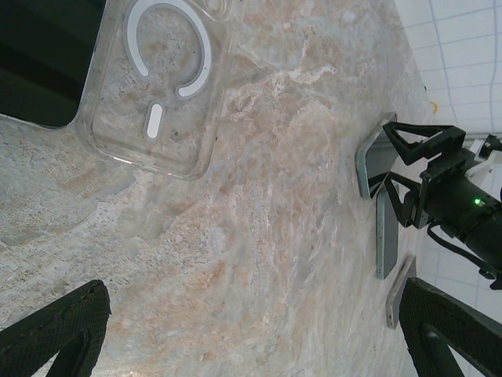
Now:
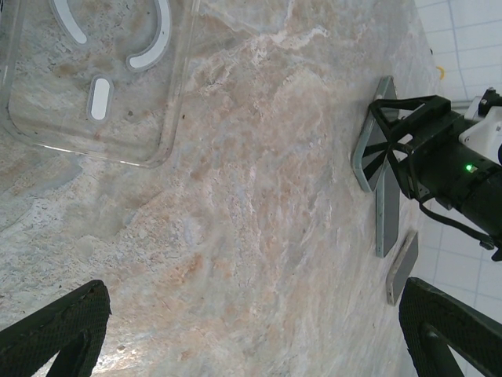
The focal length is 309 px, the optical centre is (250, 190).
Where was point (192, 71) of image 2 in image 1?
[225, 100]
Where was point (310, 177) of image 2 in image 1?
[318, 197]
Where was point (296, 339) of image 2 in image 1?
[302, 353]
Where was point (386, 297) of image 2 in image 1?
[386, 320]
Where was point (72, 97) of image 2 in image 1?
[133, 119]
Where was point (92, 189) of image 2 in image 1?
[142, 197]
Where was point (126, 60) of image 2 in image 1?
[176, 90]
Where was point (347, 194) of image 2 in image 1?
[351, 215]
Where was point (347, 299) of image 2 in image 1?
[349, 318]
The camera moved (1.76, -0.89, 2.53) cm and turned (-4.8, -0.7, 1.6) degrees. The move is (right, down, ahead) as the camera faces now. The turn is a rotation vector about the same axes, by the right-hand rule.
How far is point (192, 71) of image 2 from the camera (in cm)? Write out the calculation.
In image 1: (225, 100)
Lens distortion: small
With the camera's turn undone = (225, 100) rotated by (4.8, 0.7, -1.6) degrees = (225, 72)
Shift in x = 225 - 192 = 33 px
Pixels from centre = 225 - 250 = -25 px
Depth = (focal length * move right - pixels from centre * move ahead) / shift = (309 * 1.76 - (-25) * 2.53) / 33 = (543.84 - (-63.25)) / 33 = 607.09 / 33 = 18.4 cm
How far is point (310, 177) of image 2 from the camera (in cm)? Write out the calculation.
In image 1: (318, 197)
Lens distortion: small
With the camera's turn undone = (318, 197) rotated by (4.8, 0.7, -1.6) degrees = (322, 169)
Shift in x = 322 - 310 = 12 px
Pixels from centre = 322 - 250 = 72 px
Depth = (focal length * move right - pixels from centre * move ahead) / shift = (309 * 1.76 - 72 * 2.53) / 12 = (543.84 - 182.16) / 12 = 361.68 / 12 = 30.1 cm
